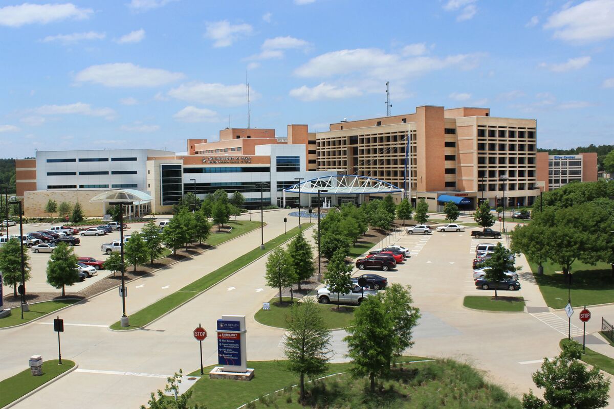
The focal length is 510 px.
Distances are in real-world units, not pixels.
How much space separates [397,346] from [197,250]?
122 ft

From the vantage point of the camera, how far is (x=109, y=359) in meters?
24.5

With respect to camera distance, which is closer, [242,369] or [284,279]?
[242,369]

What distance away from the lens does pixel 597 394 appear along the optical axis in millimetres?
14633

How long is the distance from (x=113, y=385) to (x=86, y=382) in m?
1.35

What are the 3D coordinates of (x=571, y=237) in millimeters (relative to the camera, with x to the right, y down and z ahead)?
(19137, 2390, 37094)

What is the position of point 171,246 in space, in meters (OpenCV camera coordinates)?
(-13.53, 4.21, 51.03)

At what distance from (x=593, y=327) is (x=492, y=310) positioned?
18.2 feet

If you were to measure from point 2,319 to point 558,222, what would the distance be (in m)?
39.3

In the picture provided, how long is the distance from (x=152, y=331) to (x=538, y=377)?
20955mm

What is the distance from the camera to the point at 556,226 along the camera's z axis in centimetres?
3897

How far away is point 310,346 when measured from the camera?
66.7 feet

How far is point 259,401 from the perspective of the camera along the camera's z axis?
19.7 meters

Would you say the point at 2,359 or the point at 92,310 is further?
the point at 92,310

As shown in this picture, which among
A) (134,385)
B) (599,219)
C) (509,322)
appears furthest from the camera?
(599,219)

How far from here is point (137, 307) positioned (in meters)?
34.4

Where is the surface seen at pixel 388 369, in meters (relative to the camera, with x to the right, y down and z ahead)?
(3.32, 6.77, 20.95)

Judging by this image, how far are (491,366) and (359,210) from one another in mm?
40105

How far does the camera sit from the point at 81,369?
23156mm

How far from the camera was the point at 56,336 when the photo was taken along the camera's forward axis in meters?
28.4

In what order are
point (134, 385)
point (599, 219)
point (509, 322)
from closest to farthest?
point (134, 385) < point (509, 322) < point (599, 219)

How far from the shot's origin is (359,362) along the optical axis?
20.2 meters

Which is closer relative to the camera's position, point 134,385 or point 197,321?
point 134,385
